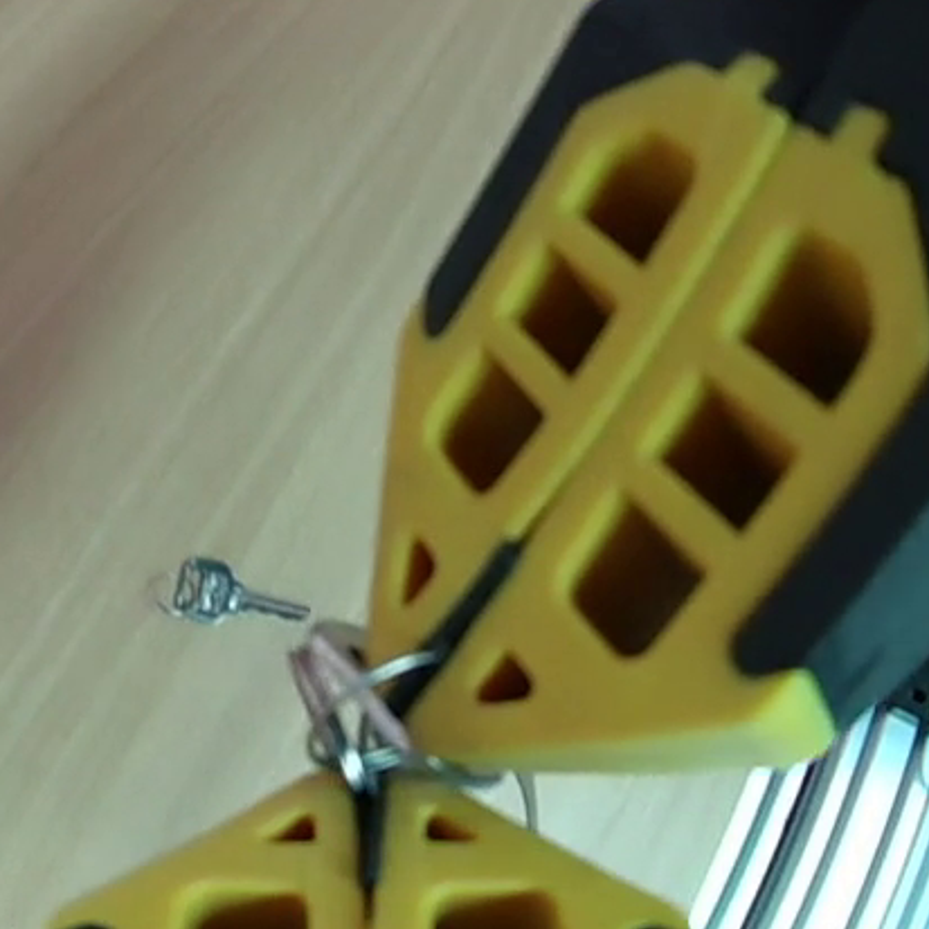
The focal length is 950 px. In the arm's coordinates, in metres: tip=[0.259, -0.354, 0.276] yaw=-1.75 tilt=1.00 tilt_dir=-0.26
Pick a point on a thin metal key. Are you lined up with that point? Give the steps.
Thin metal key: at (205, 594)
Where the gripper would land if it went straight down: (284, 826)
Error right in the picture ≈ -0.032 m
Error up in the picture ≈ 0.091 m
Picture right, in the arm's axes = (cos(yaw), sin(yaw)) = (cos(-1.75), sin(-1.75)) = (-0.178, -0.984)
Picture up, in the arm's axes = (-sin(yaw), cos(yaw)) = (0.984, -0.178)
Move = error right × picture right + error up × picture up = -0.032 × (-0.178, -0.984) + 0.091 × (0.984, -0.178) = (0.095, 0.015) m
Goal = tip + move = (0.259, -0.354) + (0.095, 0.015) = (0.354, -0.339) m
Distance to move = √(0.095² + 0.015²) = 0.096 m
Lined up (within 0.02 m)? 0.096 ≥ 0.02, so no
